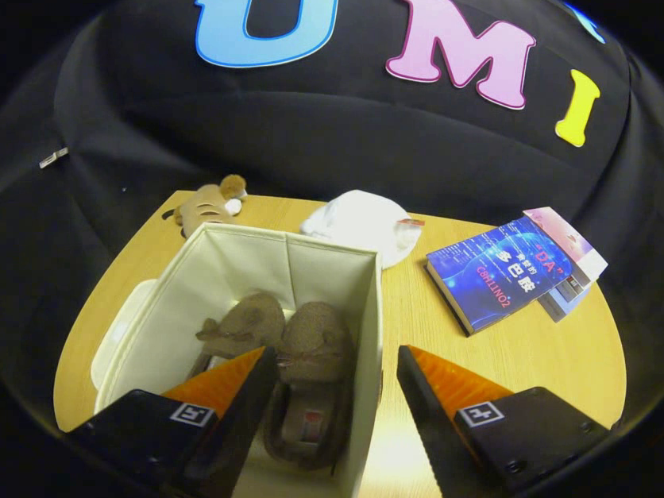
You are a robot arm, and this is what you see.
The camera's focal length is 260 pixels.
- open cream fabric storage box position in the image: (321, 270)
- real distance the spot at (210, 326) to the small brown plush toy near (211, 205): 0.294 metres
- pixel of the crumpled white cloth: (364, 222)
